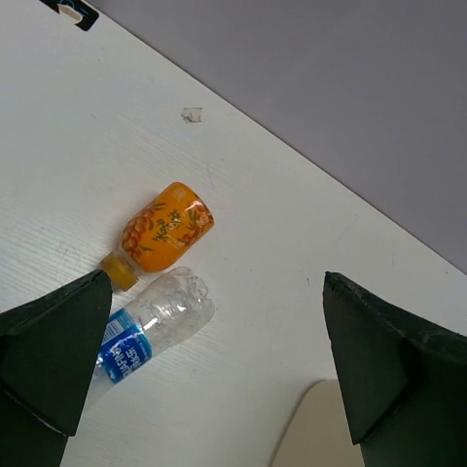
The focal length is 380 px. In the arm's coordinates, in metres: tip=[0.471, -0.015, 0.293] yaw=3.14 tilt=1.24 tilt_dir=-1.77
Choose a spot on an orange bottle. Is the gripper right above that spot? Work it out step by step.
Orange bottle: at (174, 221)
Where the gripper would land: (90, 324)
Offset right in the image ≈ 0.056 m
Offset up in the image ≈ 0.096 m
Image right, in the arm's axes = (cos(yaw), sin(yaw)) = (cos(3.14), sin(3.14)) = (-1.000, 0.002)
Image up, in the arm's axes = (-sin(yaw), cos(yaw)) = (-0.002, -1.000)
Move = offset right · image right + offset up · image up = 0.056 · (-1.000, 0.002) + 0.096 · (-0.002, -1.000) = (-0.056, -0.096) m
Target = tip + move = (0.471, -0.015) + (-0.056, -0.096) = (0.415, -0.111) m
Length of the move = √((-0.056)² + (-0.096)²) = 0.111 m
Lined up (within 0.02 m)? 0.111 ≥ 0.02, so no
